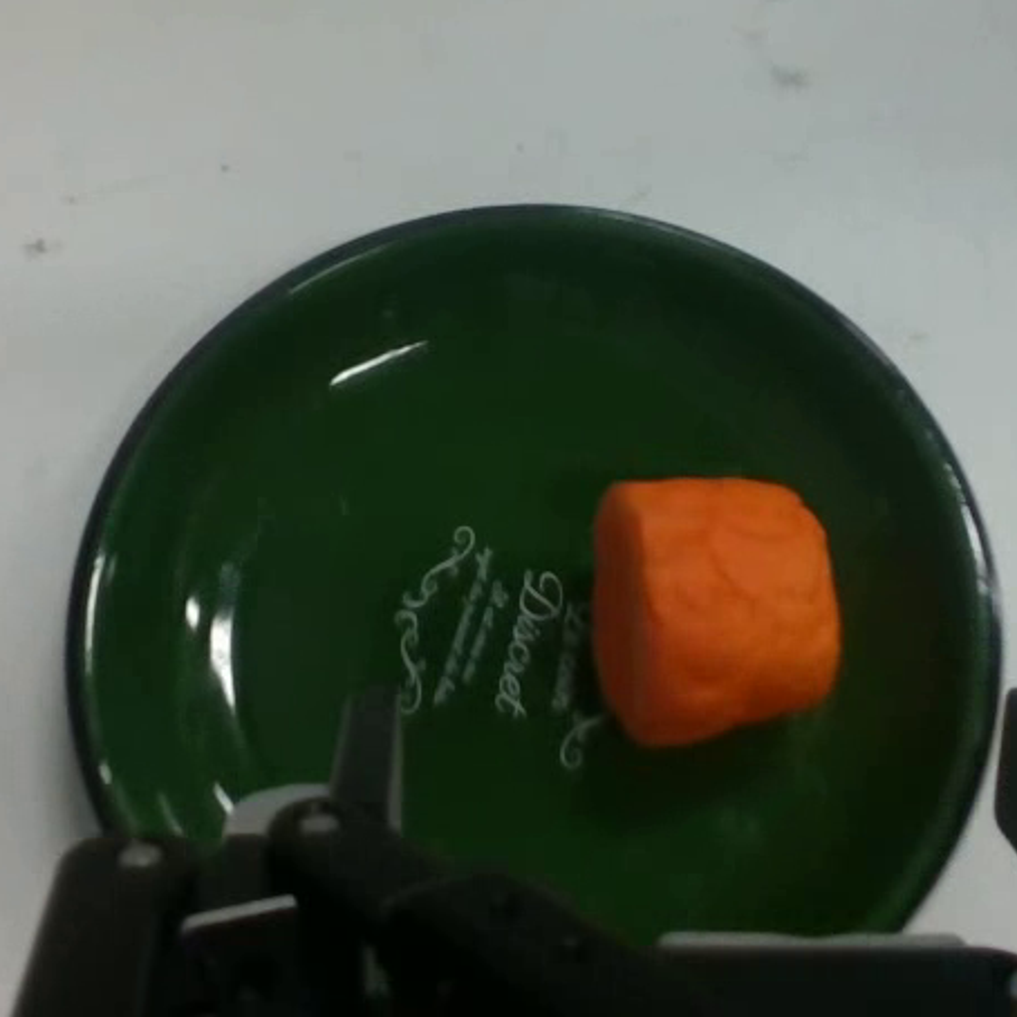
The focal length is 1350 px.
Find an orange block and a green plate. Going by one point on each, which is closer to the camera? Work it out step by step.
Orange block: pixel (713, 610), depth ≈ 29.7 cm
Green plate: pixel (272, 482), depth ≈ 36.9 cm
Depths: 29.7 < 36.9
Answer: orange block
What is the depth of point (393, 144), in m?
0.427
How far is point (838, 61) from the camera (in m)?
0.431
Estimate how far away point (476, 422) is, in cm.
37.9
